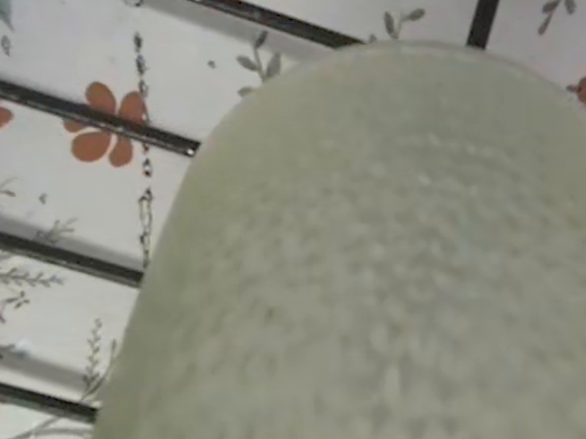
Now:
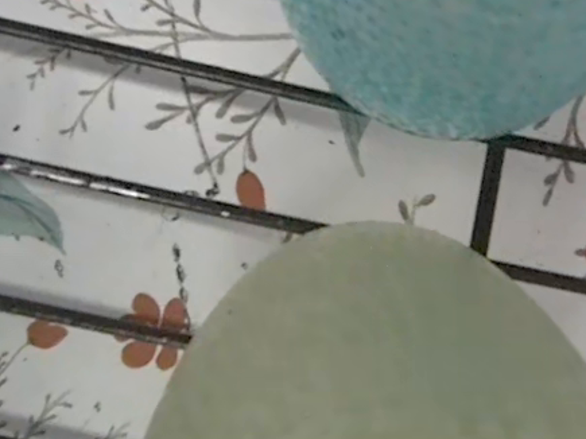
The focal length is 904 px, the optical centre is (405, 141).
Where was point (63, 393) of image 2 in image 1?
[6, 180]
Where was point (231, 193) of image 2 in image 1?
out of view
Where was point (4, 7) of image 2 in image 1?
out of view
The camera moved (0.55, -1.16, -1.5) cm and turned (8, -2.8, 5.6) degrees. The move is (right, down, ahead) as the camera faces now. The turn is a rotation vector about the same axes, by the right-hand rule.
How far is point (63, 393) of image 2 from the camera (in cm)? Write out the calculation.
Same point in image 1: (6, 180)
Lens distortion: small, but non-square pixels can throw off triangulation
Depth ≈ 20.4 cm
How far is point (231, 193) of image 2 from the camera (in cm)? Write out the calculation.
Same point in image 1: out of view, so can't triangulate
Depth ≈ 20.8 cm
